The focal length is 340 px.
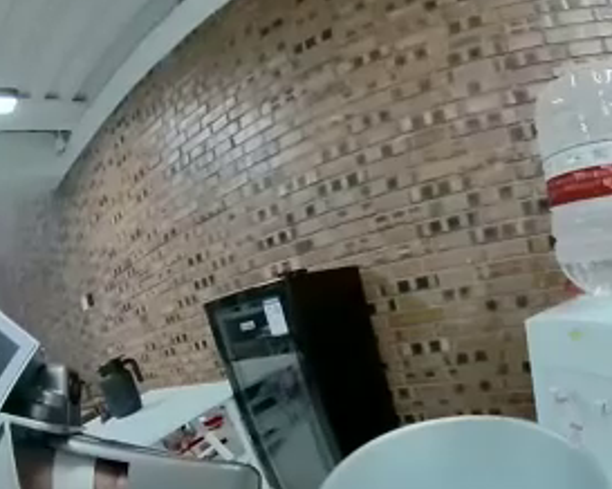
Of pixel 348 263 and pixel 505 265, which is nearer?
pixel 505 265

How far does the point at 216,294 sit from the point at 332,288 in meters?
0.85

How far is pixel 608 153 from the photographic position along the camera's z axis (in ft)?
1.35

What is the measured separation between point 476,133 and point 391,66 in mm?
382

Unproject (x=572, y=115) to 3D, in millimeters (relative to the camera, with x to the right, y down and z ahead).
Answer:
(415, -258, 467)

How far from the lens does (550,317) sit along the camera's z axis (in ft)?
1.66

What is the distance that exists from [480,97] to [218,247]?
49.21 inches

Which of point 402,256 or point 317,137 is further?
point 317,137

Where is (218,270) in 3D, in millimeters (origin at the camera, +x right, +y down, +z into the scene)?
(-410, 110, 1717)

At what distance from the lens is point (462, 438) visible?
76mm

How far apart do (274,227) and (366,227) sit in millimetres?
419

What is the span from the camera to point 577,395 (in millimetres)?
436

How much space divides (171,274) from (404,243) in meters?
1.35

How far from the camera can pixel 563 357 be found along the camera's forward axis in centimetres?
46.5

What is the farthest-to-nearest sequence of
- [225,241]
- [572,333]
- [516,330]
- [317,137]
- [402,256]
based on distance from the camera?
[225,241], [317,137], [402,256], [516,330], [572,333]

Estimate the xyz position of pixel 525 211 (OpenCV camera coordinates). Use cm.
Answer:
(62.9, -13.5, 88.8)

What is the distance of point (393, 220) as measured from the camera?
1.16m

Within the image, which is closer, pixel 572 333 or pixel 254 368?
pixel 572 333

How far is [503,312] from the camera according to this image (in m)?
0.93

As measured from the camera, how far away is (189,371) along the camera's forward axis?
2.00m

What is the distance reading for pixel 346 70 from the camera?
1.25 meters

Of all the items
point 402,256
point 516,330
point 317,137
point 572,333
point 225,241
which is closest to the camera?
point 572,333

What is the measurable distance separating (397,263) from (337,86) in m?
0.67
